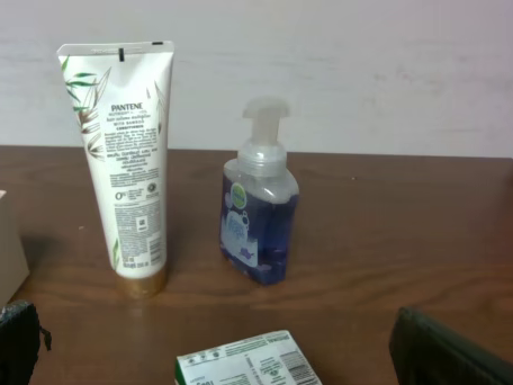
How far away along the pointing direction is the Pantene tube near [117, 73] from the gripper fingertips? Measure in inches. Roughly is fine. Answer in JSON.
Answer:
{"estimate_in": 7}
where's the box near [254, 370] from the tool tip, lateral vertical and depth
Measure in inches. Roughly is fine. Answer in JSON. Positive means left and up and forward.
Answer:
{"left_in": -1, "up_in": -5, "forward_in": 4}
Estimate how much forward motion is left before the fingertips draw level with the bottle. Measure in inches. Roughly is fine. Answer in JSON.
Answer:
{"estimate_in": 8}
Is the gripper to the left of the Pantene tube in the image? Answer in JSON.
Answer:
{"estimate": false}
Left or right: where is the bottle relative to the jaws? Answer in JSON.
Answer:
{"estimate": "right"}
